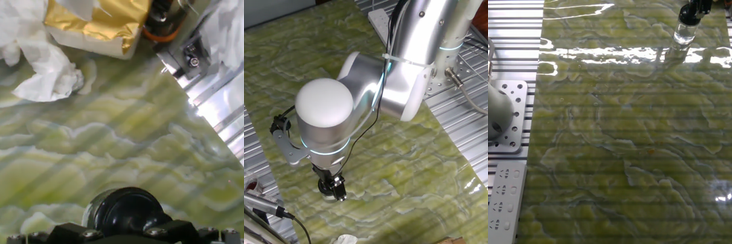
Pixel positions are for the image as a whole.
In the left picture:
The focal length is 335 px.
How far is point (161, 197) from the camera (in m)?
0.38
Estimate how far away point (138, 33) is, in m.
0.34
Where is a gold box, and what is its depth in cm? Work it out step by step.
Pixel: (94, 22)
Endpoints: (48, 29), (141, 29)
Span in pixels = 141 - 48 = 93 px
Physical span: about 9.8 cm
Distance = focal length * physical span / span in pixels = 335 * 9.8 / 93 = 35.3 cm
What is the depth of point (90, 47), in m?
0.35
